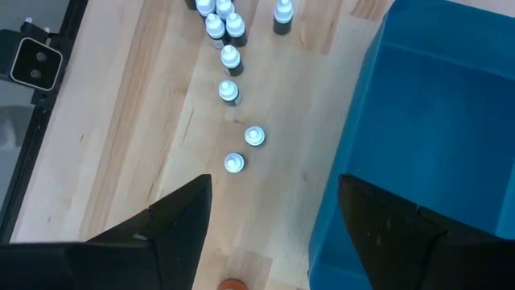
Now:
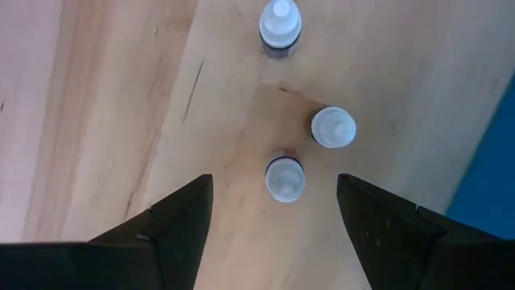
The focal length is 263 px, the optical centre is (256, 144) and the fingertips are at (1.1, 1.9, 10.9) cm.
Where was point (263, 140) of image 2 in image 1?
[226, 149]
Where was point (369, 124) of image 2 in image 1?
[281, 137]
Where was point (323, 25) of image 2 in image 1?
[254, 86]
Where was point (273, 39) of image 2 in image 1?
[225, 97]
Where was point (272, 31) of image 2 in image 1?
[223, 94]
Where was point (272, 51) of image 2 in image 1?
[227, 103]
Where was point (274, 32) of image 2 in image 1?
[224, 94]
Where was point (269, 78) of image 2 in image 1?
[228, 116]
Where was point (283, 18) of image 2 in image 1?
[226, 89]
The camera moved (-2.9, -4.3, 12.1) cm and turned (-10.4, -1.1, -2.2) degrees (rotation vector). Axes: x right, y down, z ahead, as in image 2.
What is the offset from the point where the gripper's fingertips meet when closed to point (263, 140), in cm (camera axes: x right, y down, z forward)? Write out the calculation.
Same point in image 1: (226, 149)
Lens distortion: small
Without the rotation = (226, 149) rotated by (10.4, 1.1, 2.2) degrees = (232, 100)
Shift in y = 100 − 140 = -40 px
Pixels from centre = 100 − 144 = -44 px
Depth = (focal length × move down − pixels from centre × move ahead) ÷ shift = (263 × (-4.3) − (-44) × 12.1) ÷ (-40) = (-1130.9 − (-532.4)) ÷ (-40) = -598.5 ÷ (-40) = 15.0 cm
Right of the camera = (x − centre x) × depth ÷ focal length = (263 − 256) × 15.0 ÷ 263 = 0.4 cm
Down from the camera = (y − centre y) × depth ÷ focal length = (140 − 144) × 15.0 ÷ 263 = -0.2 cm
Offset = (right, down, depth) − fingertips = (0.4, -0.2, 15.0) − (1.1, 1.9, 10.9) = (-0.7, -2.1, 4.1) cm
If I closed now, would that point be between the fingertips? no
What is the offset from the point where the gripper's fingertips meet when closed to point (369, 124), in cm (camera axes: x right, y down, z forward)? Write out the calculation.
Same point in image 1: (281, 137)
Lens distortion: small
Without the rotation = (281, 137) rotated by (10.4, 1.1, 2.2) degrees = (288, 90)
Shift in x = 288 − 369 = -81 px
Pixels from centre = 288 − 256 = 32 px
Depth = (focal length × move right − pixels from centre × move ahead) ÷ shift = (263 × (-2.9) − 32 × 12.1) ÷ (-81) = (-762.7 − 387.2) ÷ (-81) = -1149.9 ÷ (-81) = 14.2 cm
Right of the camera = (x − centre x) × depth ÷ focal length = (369 − 256) × 14.2 ÷ 263 = 6.1 cm
Down from the camera = (y − centre y) × depth ÷ focal length = (124 − 144) × 14.2 ÷ 263 = -1.1 cm
Offset = (right, down, depth) − fingertips = (6.1, -1.1, 14.2) − (1.1, 1.9, 10.9) = (5.0, -3.0, 3.3) cm
If I closed now, would that point be between the fingertips? no
